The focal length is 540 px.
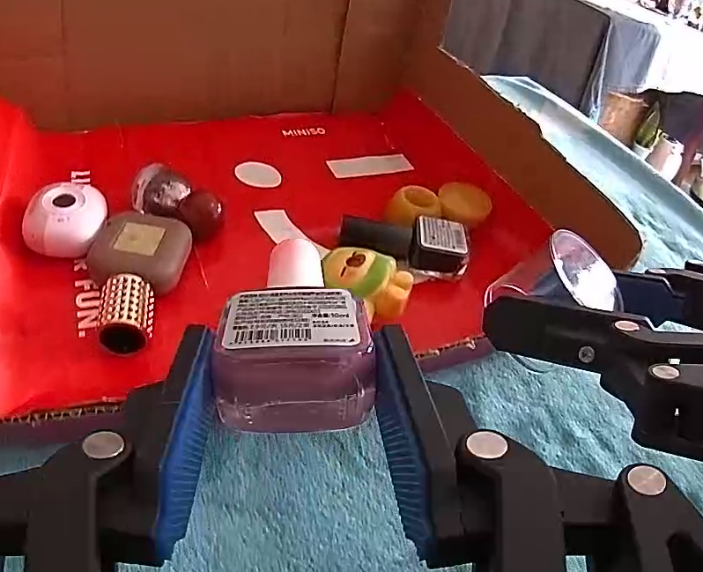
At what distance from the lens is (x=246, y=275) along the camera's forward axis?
28.6 centimetres

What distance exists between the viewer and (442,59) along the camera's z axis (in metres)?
0.396

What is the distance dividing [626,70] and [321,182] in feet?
4.045

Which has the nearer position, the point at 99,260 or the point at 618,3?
the point at 99,260

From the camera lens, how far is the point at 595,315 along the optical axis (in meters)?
0.147

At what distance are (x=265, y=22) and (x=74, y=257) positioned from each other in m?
0.220

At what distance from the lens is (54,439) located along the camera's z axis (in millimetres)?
186

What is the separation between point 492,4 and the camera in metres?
1.382

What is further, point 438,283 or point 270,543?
point 438,283

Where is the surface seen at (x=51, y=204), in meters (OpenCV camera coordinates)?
(-0.158, -0.039, 0.255)

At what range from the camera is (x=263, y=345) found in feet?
0.353

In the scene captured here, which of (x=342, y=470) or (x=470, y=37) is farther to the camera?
(x=470, y=37)

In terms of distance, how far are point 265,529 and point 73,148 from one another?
0.941ft

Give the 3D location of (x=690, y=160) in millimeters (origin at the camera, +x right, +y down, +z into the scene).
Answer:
(1453, -462, 1941)

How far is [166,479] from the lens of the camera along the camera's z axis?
75 mm

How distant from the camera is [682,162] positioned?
6.442ft

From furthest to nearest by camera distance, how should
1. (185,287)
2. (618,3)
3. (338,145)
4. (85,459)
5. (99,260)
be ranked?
(618,3), (338,145), (185,287), (99,260), (85,459)

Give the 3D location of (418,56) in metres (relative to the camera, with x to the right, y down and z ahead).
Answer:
(0.059, -0.188, 0.422)

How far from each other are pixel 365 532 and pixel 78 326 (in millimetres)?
160

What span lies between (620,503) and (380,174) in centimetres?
34.2

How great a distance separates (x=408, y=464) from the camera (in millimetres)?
88

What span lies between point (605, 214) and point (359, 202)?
16.1 cm

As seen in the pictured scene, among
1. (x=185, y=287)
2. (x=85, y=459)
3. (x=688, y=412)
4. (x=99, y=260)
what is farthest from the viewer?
(x=185, y=287)
